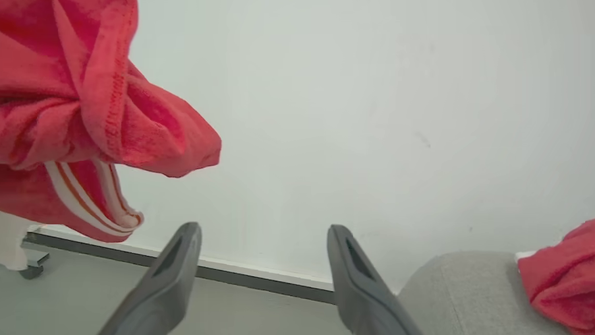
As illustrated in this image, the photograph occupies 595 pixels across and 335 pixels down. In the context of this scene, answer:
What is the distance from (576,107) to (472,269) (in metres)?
0.391

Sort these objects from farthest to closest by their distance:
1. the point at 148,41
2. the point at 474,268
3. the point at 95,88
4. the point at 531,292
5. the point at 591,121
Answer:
the point at 148,41
the point at 591,121
the point at 474,268
the point at 531,292
the point at 95,88

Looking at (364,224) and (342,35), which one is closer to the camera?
(342,35)

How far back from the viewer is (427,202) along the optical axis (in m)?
0.688

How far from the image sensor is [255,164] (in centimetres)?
72.9

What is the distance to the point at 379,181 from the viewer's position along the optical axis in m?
0.694

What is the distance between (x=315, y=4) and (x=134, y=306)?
0.641m

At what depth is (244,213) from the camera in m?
0.771

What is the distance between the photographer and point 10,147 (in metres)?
0.144

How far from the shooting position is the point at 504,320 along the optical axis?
1.058ft

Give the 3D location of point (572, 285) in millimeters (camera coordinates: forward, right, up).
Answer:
(284, 242, -104)

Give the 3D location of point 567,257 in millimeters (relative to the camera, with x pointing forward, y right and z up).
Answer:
(315, 261, -86)

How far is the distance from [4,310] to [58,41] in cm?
87.8

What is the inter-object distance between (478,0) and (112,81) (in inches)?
24.19

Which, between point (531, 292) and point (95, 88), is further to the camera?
point (531, 292)

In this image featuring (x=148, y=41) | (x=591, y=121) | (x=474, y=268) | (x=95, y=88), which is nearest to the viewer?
(x=95, y=88)

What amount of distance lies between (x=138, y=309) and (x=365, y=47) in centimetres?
63.0

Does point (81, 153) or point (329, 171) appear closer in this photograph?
point (81, 153)

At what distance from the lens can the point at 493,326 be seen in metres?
0.320

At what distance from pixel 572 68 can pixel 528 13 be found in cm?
12.1

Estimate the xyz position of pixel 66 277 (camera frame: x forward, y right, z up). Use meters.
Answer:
(0.796, -0.642, -0.301)

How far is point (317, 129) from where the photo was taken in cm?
68.3

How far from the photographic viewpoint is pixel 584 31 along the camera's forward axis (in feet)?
1.855
